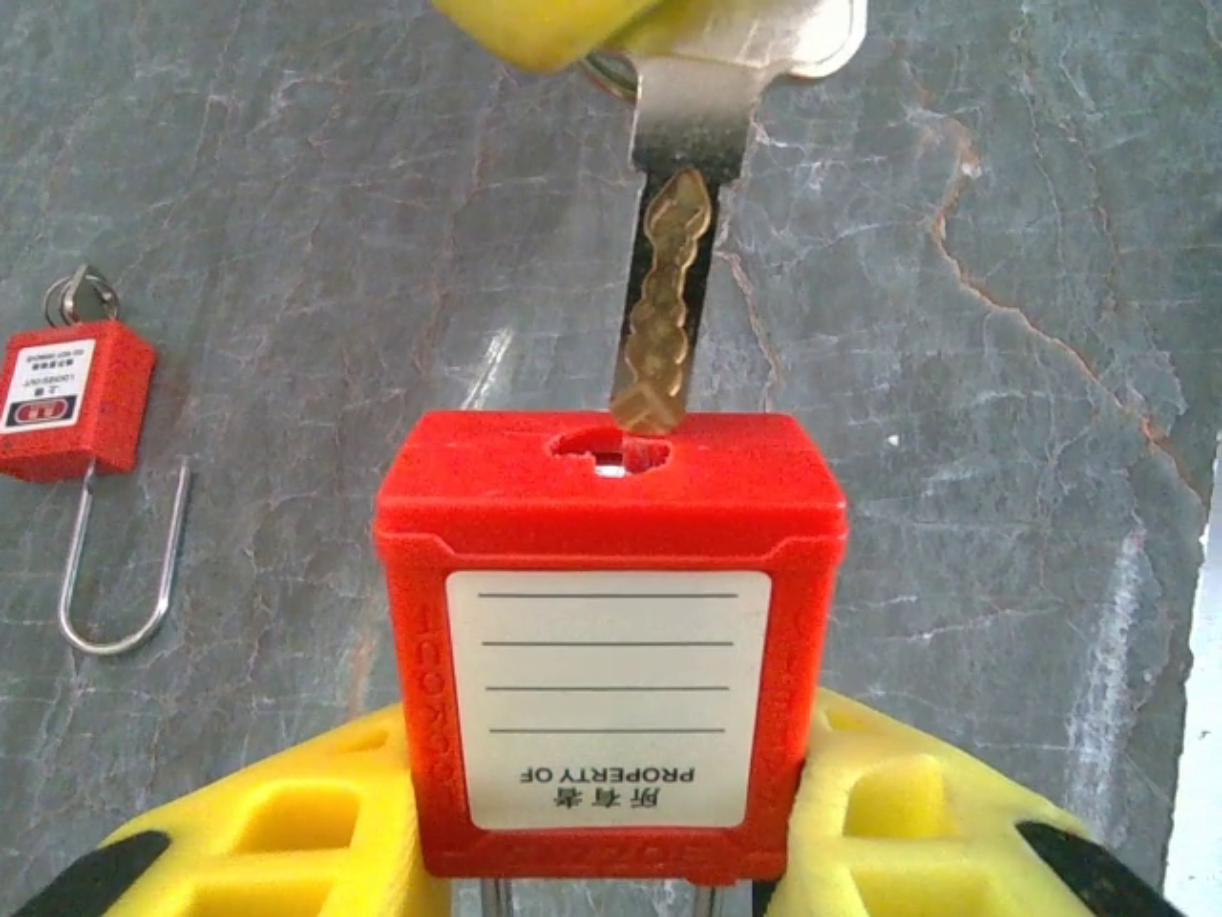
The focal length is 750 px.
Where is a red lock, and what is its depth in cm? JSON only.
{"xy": [613, 600], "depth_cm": 6.3}
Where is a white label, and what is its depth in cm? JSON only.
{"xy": [608, 686], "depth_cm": 6.6}
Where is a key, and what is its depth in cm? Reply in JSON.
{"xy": [707, 58], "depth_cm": 6.0}
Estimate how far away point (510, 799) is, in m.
0.070
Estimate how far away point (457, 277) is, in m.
0.247
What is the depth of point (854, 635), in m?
0.185
